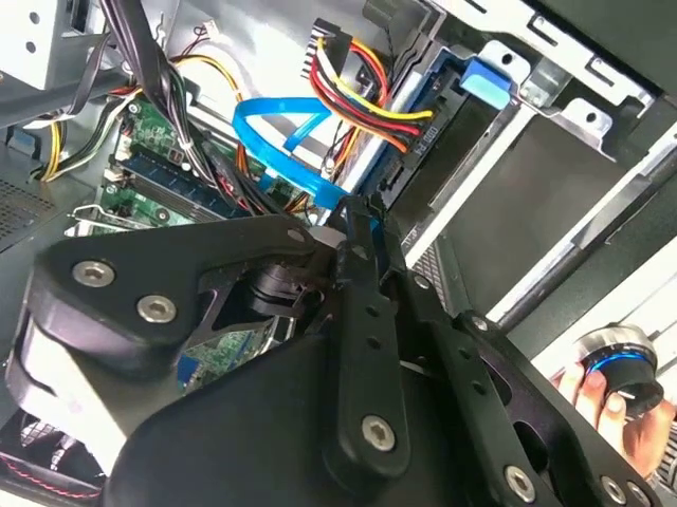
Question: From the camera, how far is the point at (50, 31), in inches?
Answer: Around 5.5in

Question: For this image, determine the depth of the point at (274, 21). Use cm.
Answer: Around 27.5cm

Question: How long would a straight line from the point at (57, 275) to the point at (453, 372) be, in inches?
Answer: Around 2.9in

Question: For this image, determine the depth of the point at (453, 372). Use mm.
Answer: Around 85mm

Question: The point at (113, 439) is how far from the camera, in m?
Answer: Around 0.061m

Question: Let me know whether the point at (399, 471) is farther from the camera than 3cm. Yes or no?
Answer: Yes

